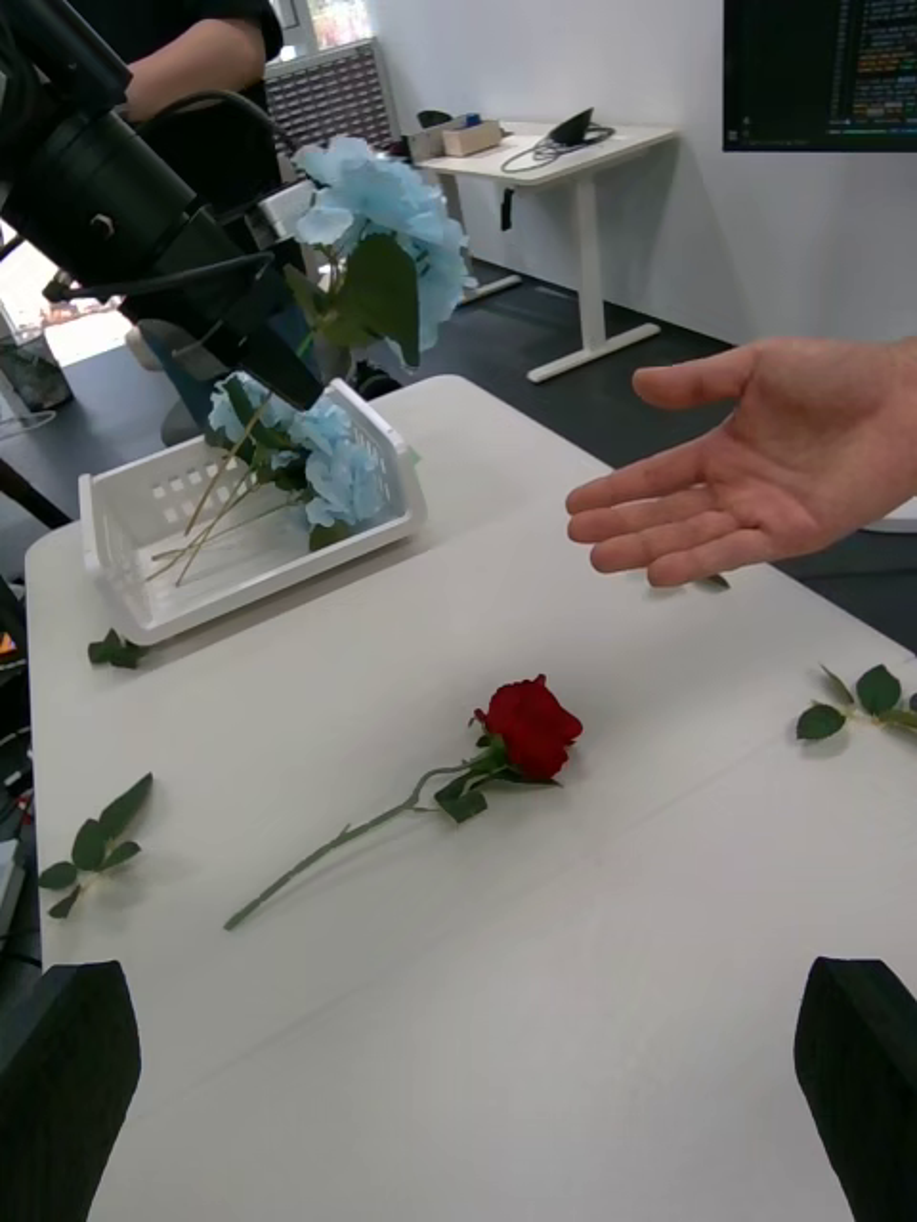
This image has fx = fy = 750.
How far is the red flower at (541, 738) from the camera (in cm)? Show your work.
Physical size ≈ 7.9 cm
Edge pixels: (501, 688), (563, 766)
Apparent size = √((563 - 501)² + (766 - 688)²) = 100 px
Depth = focal length × physical size / apparent size = 750 × 7.9 / 100 = 59.2 cm
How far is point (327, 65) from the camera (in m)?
3.841
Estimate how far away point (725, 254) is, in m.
2.526
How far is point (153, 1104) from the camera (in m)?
0.474
